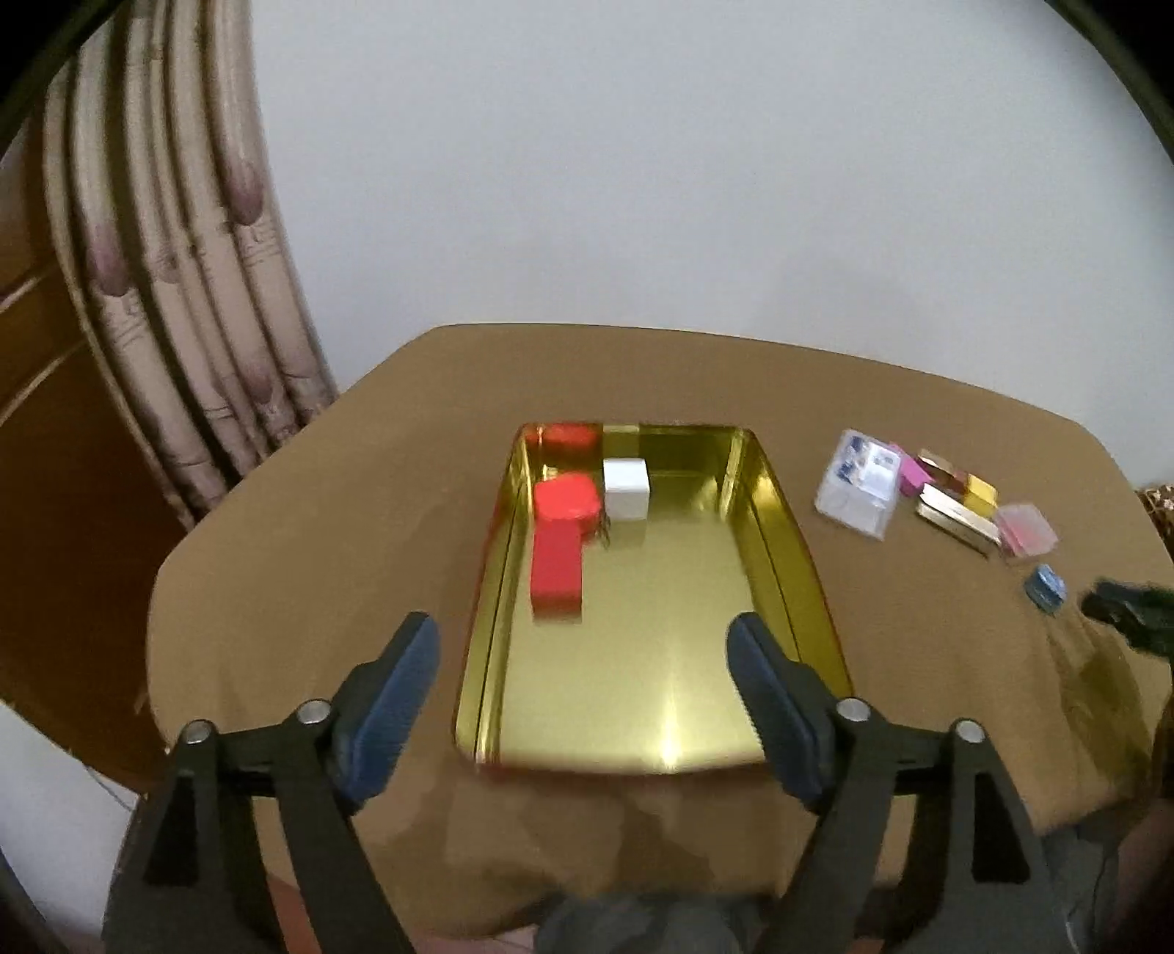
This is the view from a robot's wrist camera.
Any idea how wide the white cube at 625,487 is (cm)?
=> 3.4 centimeters
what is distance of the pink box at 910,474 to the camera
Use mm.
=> 341 millimeters
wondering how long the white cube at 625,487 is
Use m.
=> 0.049 meters
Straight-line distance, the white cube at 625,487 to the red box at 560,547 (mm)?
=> 66 millimeters
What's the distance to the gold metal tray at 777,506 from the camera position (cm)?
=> 29.6 centimeters
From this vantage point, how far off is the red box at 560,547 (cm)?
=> 30.8 centimeters
